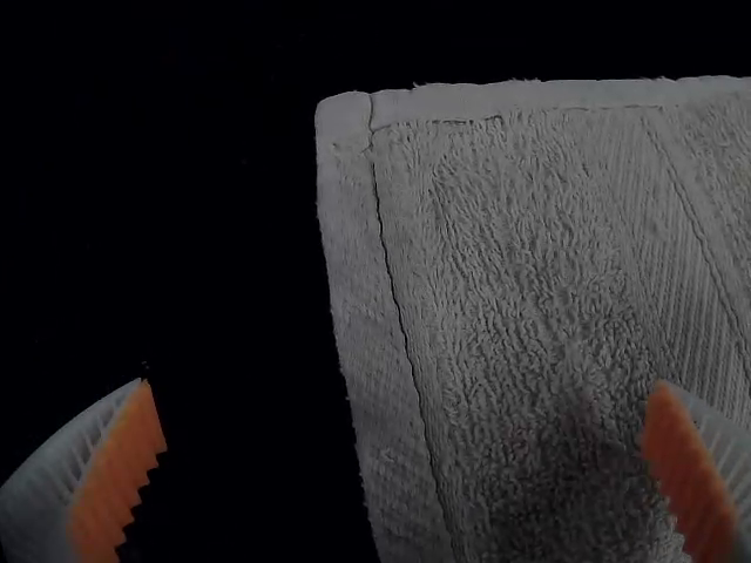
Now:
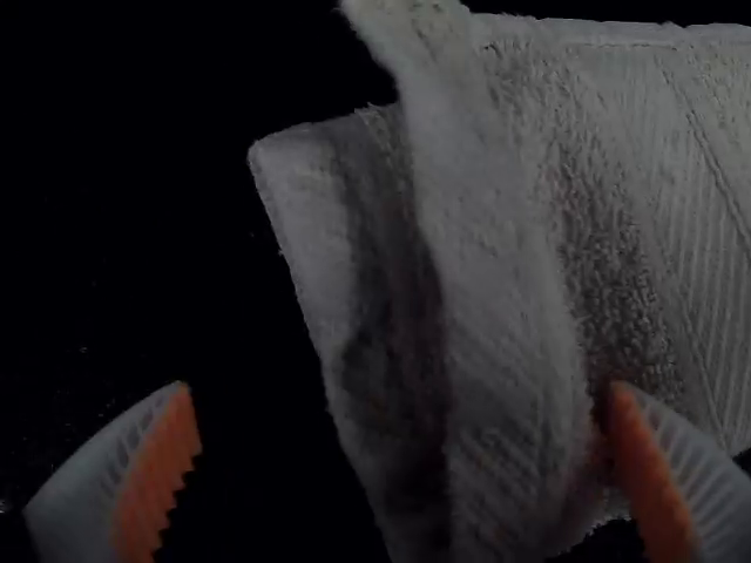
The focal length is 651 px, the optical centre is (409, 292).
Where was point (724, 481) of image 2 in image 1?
on the gripper
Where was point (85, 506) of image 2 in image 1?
on the gripper
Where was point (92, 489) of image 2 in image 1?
on the gripper
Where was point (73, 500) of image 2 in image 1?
on the gripper
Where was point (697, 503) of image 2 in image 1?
on the gripper
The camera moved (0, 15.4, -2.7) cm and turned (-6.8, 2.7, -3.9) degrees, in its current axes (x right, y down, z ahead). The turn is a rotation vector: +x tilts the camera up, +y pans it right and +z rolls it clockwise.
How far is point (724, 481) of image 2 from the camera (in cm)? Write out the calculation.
In image 1: it moves with the camera, so can't triangulate
Estimated depth ~ 9.6 cm
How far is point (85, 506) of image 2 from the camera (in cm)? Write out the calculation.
In image 1: it moves with the camera, so can't triangulate
Estimated depth ~ 9.0 cm
